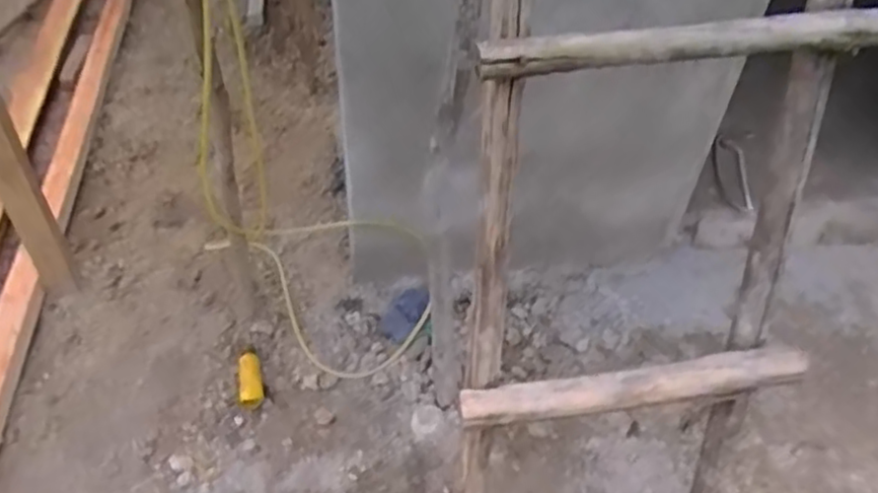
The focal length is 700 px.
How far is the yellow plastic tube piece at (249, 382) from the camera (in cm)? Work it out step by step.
Opposite edges: (249, 351), (252, 406)
Physical size: about 13.1 cm
Apparent size = sqrt((252 - 249)^2 + (406 - 351)^2) = 55 px
Distance = focal length * physical size / apparent size = 700 * 13.1 / 55 = 166.7 cm
